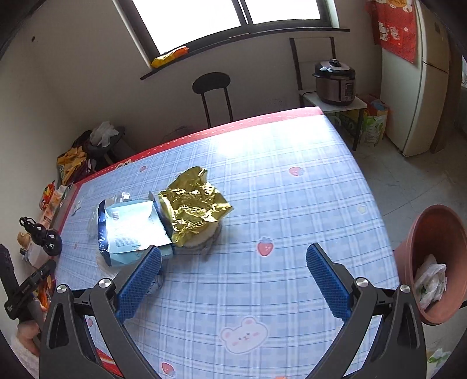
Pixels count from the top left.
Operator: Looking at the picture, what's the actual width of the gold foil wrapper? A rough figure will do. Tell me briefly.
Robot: The gold foil wrapper has a width of 105 millimetres.
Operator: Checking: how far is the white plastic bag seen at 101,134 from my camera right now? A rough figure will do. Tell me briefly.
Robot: The white plastic bag seen at 101,134 sits 945 millimetres from the camera.
